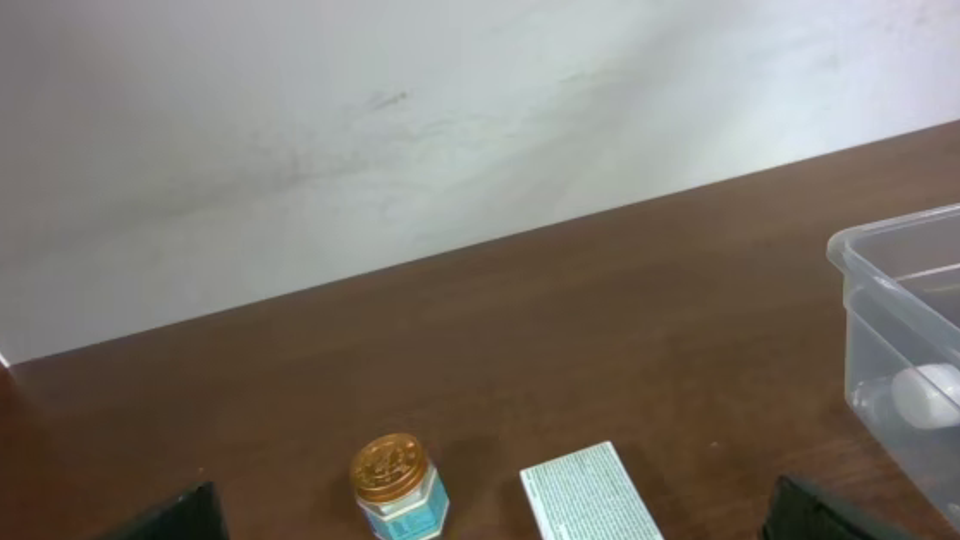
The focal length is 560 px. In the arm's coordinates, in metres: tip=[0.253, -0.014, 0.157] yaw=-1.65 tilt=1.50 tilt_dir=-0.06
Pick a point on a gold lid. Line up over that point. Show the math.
Gold lid: at (389, 463)
Spot straight below the gripper: below the picture
Error right in the picture ≈ -0.084 m
Error up in the picture ≈ 0.142 m
Picture right, in the arm's axes = (cos(yaw), sin(yaw)) = (cos(-1.65), sin(-1.65)) = (-0.079, -0.997)
Picture up, in the arm's axes = (-sin(yaw), cos(yaw)) = (0.997, -0.079)
Move = error right · picture right + error up · picture up = -0.084 · (-0.079, -0.997) + 0.142 · (0.997, -0.079) = (0.148, 0.073) m
Target = tip + move = (0.253, -0.014) + (0.148, 0.073) = (0.401, 0.059) m
Length of the move = √(0.148² + 0.073²) = 0.165 m
Lined up already (within 0.02 m)? 0.165 ≥ 0.02, so no
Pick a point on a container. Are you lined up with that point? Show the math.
Container: at (943, 267)
Spot straight below the gripper: below the picture
Error right in the picture ≈ 0.209 m
Error up in the picture ≈ 0.188 m
Picture right, in the arm's axes = (cos(yaw), sin(yaw)) = (cos(-1.65), sin(-1.65)) = (-0.079, -0.997)
Picture up, in the arm's axes = (-sin(yaw), cos(yaw)) = (0.997, -0.079)
Move = error right · picture right + error up · picture up = 0.209 · (-0.079, -0.997) + 0.188 · (0.997, -0.079) = (0.171, -0.223) m
Target = tip + move = (0.253, -0.014) + (0.171, -0.223) = (0.424, -0.237) m
Length of the move = √(0.171² + (-0.223)²) = 0.281 m
Lined up (within 0.02 m)? 0.281 ≥ 0.02, so no
